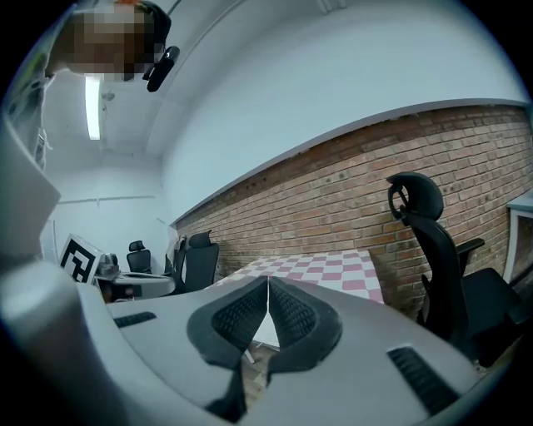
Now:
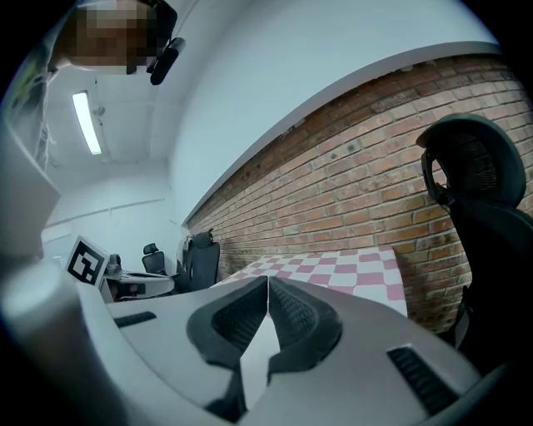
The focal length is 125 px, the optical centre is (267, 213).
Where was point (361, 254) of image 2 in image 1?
[345, 254]
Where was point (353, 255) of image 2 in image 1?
[338, 255]
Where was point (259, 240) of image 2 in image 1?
[257, 242]
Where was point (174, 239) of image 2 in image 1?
[162, 238]
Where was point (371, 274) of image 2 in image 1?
[352, 265]
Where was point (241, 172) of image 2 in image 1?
[246, 182]
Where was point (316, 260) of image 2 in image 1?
[310, 258]
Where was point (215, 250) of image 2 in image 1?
[214, 251]
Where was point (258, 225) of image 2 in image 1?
[258, 229]
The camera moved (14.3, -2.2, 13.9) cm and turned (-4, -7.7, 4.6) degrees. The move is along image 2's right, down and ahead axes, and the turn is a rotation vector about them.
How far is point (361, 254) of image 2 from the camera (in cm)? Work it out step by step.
Same point in image 1: (345, 254)
Lens distortion: too large to triangulate
Estimated depth ≈ 45.2 cm
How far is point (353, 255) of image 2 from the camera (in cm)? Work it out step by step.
Same point in image 1: (338, 255)
Lens distortion: too large to triangulate
Estimated depth ≈ 46.9 cm
